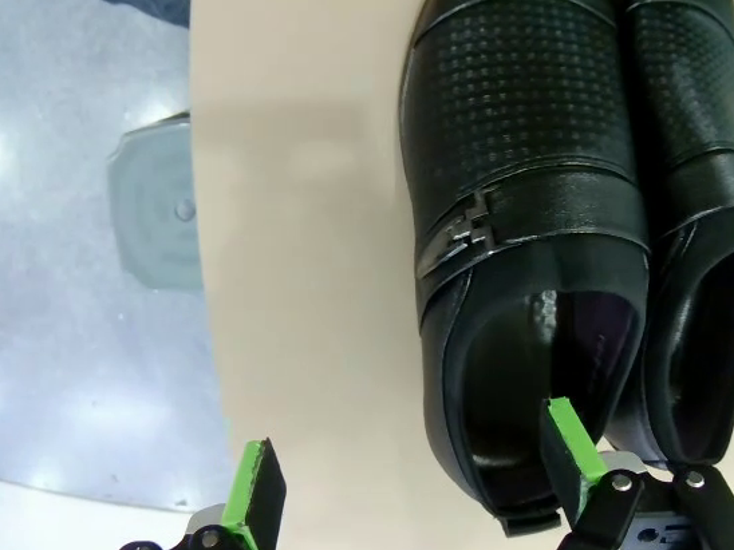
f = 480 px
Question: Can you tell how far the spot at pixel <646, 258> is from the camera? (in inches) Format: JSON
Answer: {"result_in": 5.6}

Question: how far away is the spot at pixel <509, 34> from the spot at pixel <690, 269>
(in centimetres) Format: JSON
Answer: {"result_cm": 10.8}

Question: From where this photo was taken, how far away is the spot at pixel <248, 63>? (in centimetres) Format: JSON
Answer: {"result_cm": 20.2}

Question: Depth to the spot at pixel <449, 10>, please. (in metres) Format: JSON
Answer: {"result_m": 0.170}

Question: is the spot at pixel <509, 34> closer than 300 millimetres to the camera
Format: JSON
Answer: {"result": true}

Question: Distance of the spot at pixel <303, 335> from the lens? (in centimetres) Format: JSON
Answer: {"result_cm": 24.3}

